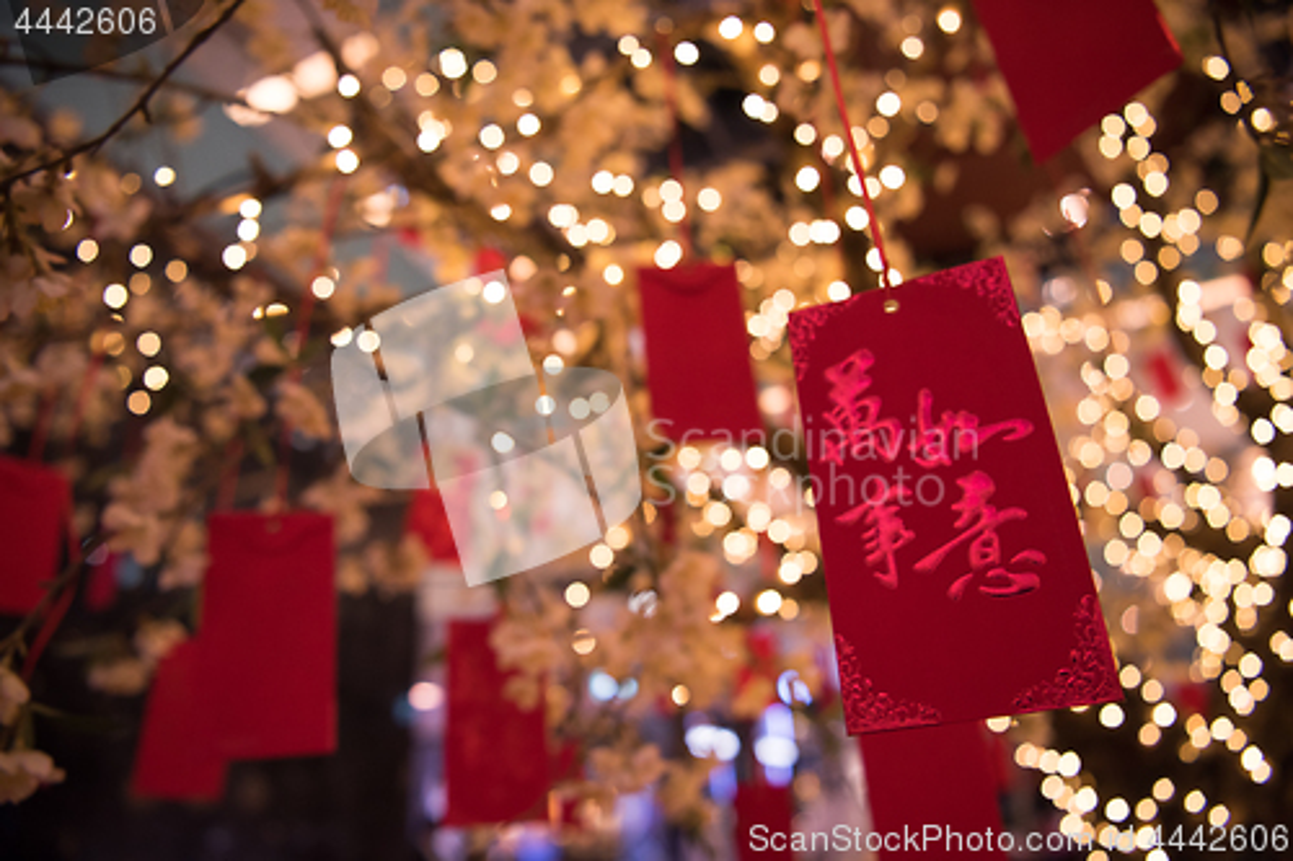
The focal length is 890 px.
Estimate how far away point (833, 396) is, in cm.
35.1
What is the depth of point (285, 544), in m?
0.474
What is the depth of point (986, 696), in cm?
30.5
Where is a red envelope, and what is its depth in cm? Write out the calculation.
Position in the image: (945, 508)
Endpoints: (898, 290), (991, 714)
Apparent size = √((991 - 898)² + (714 - 290)²) = 434 px
Actual size ≈ 16.0 cm
Distance from the camera = focal length × actual size / apparent size = 890 × 16.0 / 434 = 32.8 cm
